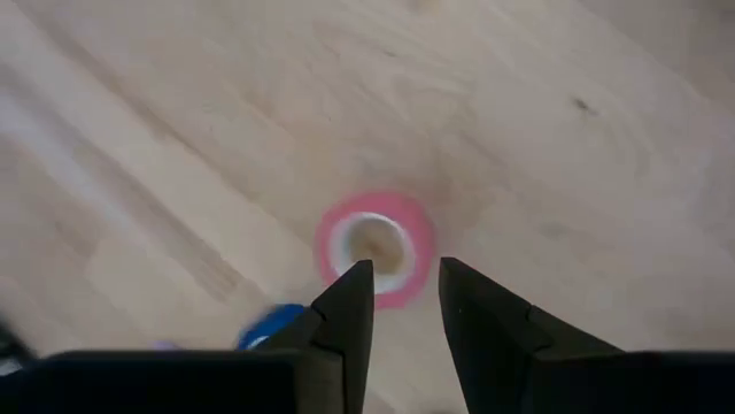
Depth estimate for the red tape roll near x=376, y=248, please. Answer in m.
about 0.221 m
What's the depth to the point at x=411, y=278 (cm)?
about 20.8 cm
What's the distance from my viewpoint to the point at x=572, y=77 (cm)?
about 18.2 cm
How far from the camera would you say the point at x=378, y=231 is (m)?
about 0.220 m
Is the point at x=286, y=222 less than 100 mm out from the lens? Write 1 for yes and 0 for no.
0
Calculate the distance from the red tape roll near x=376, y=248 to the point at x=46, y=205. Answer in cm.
about 26.6 cm
